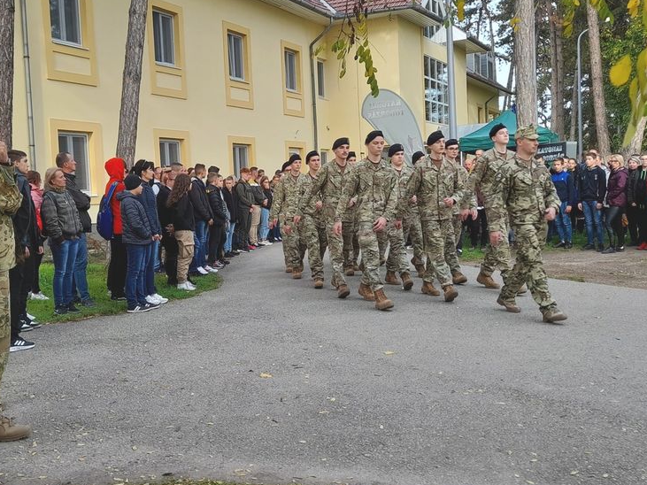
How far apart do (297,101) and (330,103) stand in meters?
2.78

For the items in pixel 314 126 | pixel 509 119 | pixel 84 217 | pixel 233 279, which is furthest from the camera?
pixel 314 126

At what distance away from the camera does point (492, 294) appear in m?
11.1

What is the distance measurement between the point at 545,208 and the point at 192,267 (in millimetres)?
7340

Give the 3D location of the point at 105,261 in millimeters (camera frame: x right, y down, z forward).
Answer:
(-4889, 427, 16144)

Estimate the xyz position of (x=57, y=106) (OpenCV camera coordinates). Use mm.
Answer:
(-6268, -3209, 16840)

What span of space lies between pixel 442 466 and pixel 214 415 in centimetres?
184

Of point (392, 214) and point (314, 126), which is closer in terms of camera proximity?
point (392, 214)

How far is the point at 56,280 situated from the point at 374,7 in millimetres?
21908

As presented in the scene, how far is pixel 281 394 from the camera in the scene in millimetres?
6144

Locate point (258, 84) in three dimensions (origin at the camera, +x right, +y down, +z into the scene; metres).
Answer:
(-2.25, -5.49, 25.27)

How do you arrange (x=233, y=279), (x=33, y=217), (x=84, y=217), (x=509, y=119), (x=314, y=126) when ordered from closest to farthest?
1. (x=33, y=217)
2. (x=84, y=217)
3. (x=233, y=279)
4. (x=509, y=119)
5. (x=314, y=126)

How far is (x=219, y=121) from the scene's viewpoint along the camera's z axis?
23.0 metres

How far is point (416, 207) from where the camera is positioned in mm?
11800

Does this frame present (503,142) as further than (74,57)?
No

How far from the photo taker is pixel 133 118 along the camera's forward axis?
52.5 feet

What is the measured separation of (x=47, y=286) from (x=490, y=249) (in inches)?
287

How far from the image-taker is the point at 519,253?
9.07 m

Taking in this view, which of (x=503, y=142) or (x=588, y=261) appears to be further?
(x=588, y=261)

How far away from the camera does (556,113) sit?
41267 millimetres

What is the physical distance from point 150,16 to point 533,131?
13.7 metres

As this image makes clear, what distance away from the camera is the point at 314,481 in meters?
4.40

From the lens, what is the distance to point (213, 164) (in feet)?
75.2
